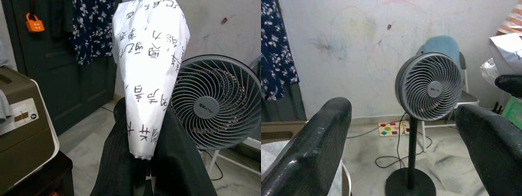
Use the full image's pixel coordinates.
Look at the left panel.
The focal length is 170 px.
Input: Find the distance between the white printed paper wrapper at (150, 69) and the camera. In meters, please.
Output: 0.061 meters from the camera.
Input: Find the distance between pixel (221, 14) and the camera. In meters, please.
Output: 0.977 meters from the camera.
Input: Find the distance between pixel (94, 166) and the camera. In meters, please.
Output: 0.952 meters from the camera.
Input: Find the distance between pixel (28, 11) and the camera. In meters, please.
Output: 0.709 meters from the camera.
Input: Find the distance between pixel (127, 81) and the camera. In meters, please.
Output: 0.063 meters from the camera.
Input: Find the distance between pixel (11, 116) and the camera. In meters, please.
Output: 0.312 meters from the camera.
